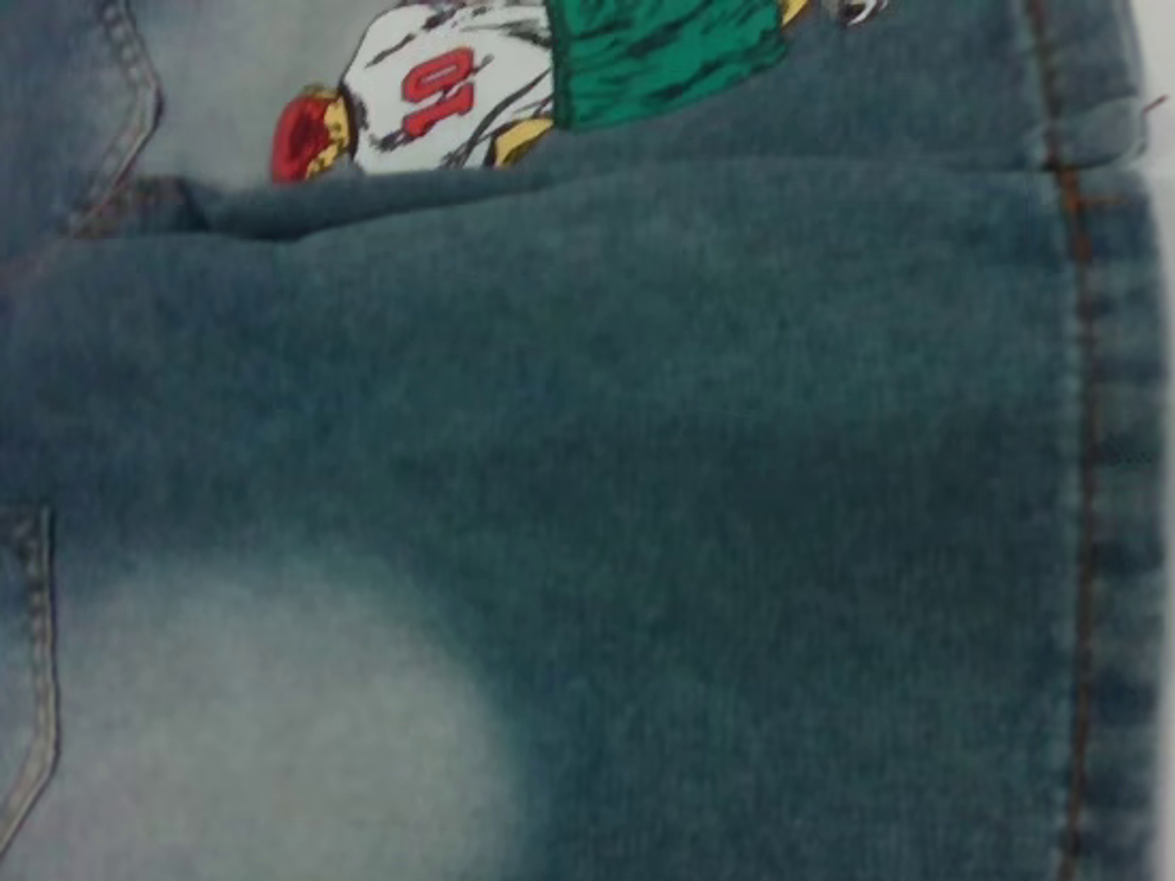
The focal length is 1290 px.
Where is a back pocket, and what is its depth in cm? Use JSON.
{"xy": [26, 532], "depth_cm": 30.7}
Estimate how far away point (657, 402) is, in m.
0.247
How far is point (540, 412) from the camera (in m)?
0.257
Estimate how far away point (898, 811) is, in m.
0.218
